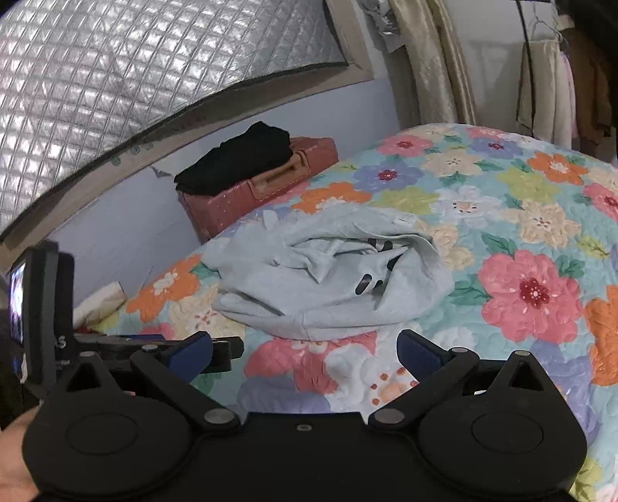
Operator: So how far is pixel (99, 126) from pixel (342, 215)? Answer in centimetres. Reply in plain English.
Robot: About 74.9 cm.
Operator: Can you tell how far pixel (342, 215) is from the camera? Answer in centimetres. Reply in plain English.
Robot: The depth is 38.6 cm.
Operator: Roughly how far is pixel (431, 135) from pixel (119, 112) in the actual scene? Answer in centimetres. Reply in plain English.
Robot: They're about 91.6 cm apart.
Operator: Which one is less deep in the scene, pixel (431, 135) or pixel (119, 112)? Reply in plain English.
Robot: Pretty sure it's pixel (119, 112).
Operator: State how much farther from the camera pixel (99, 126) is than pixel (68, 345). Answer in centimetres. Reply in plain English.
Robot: 49.8 cm, approximately.
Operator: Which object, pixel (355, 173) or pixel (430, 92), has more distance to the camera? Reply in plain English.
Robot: I think pixel (430, 92).
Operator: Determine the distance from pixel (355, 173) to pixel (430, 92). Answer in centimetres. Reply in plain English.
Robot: They're about 74.3 cm apart.
